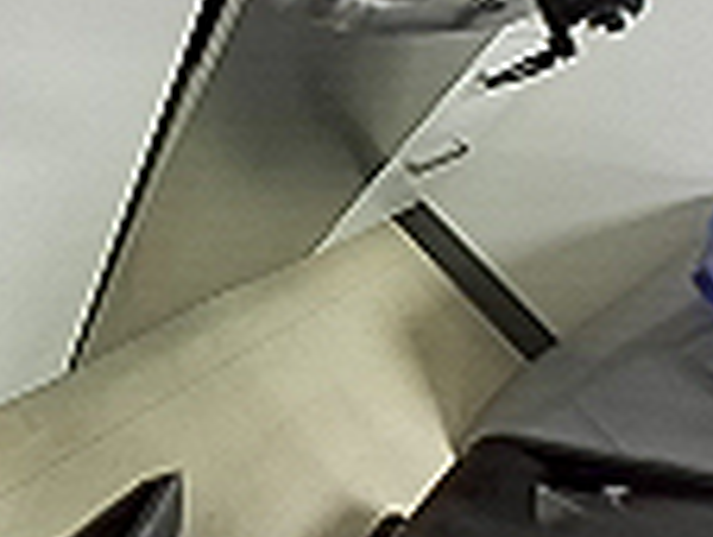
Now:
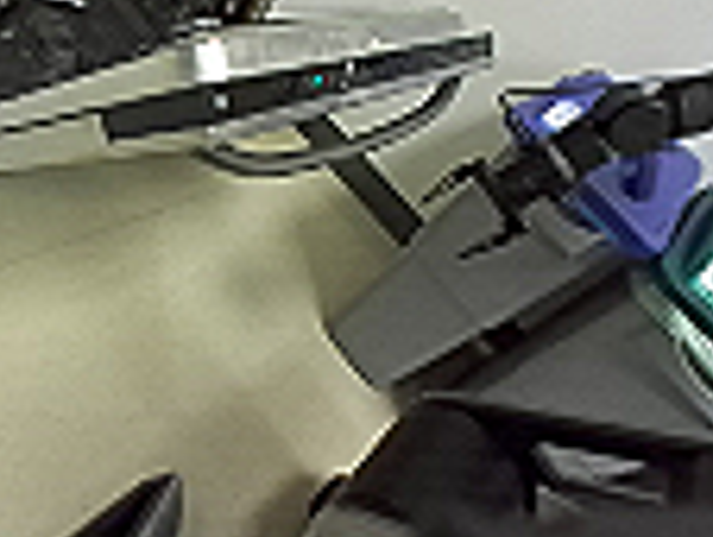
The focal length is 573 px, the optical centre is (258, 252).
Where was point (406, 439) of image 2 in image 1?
[483, 468]
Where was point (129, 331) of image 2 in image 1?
[184, 362]
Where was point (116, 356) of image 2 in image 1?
[172, 387]
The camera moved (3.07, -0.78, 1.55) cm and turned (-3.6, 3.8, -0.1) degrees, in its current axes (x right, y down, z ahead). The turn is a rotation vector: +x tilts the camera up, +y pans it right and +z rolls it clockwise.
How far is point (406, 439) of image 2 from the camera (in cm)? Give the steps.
Match in image 1: (483, 468)
Lens distortion: small
Corrected for the turn = (483, 468) rotated by (3.6, -3.8, 0.1) degrees = (436, 424)
Disparity in x = 436 - 406 = 30 px
Pixels from centre = 436 - 258 = 178 px
Depth = (focal length * move right - pixels from centre * move ahead) / disparity = (573 * 3.07 - 178 * 1.55) / 30 = (1759.11 - 275.9) / 30 = 1483.21 / 30 = 49.4 cm
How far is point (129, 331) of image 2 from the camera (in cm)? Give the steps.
Match in image 1: (184, 362)
Lens distortion: small
Corrected for the turn = (184, 362) rotated by (3.6, -3.8, 0.1) degrees = (146, 326)
Disparity in x = 146 - 129 = 17 px
Pixels from centre = 146 - 258 = -112 px
Depth = (focal length * move right - pixels from centre * move ahead) / disparity = (573 * 3.07 - (-112) * 1.55) / 17 = (1759.11 - (-173.6)) / 17 = 1932.71 / 17 = 113.7 cm
